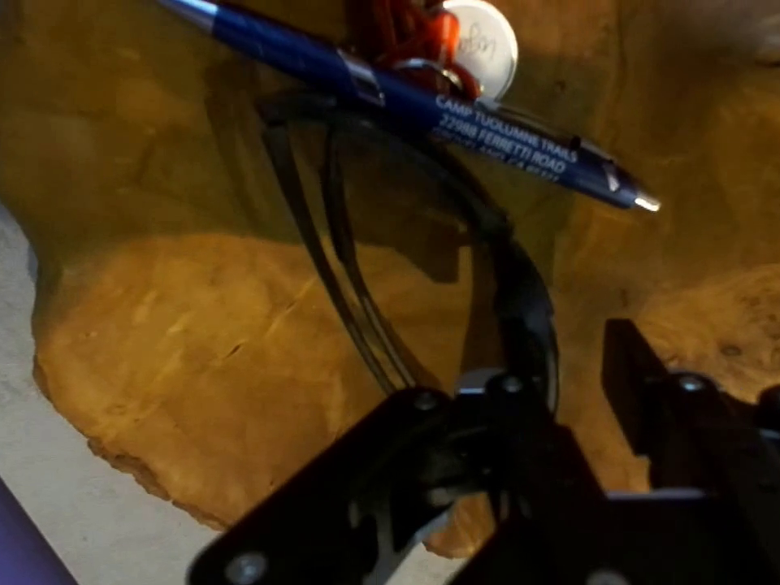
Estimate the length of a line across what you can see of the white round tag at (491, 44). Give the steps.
True size ≈ 1.7 cm
Endpoints: (455, 54), (516, 38)
Apparent size = √((516 - 455)² + (54 - 38)²) = 63 px
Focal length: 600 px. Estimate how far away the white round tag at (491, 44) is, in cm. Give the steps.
Depth = focal length · true size / apparent size = 600 · 1.7 / 63 = 16.2 cm
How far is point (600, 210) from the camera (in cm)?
19.1
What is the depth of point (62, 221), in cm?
16.1
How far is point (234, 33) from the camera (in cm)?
14.6
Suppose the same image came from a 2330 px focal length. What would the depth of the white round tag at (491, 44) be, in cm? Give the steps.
Depth = focal length · true size / apparent size = 2330 · 1.7 / 63 = 62.9 cm
